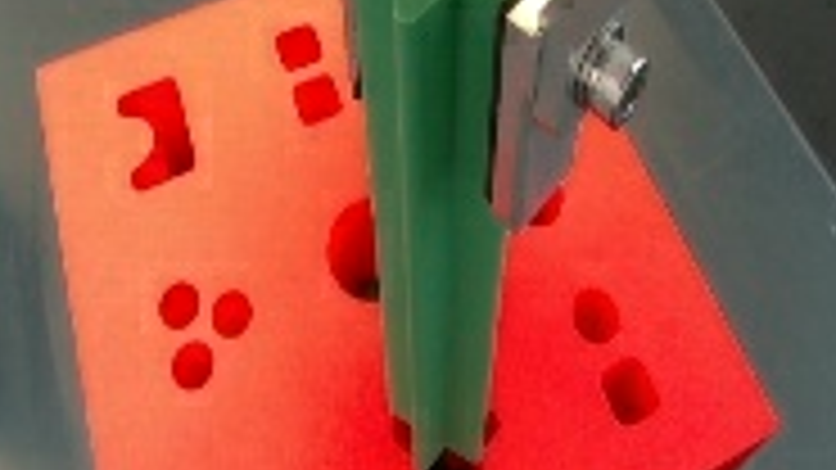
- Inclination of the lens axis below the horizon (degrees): 57
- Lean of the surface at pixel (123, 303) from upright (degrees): 89
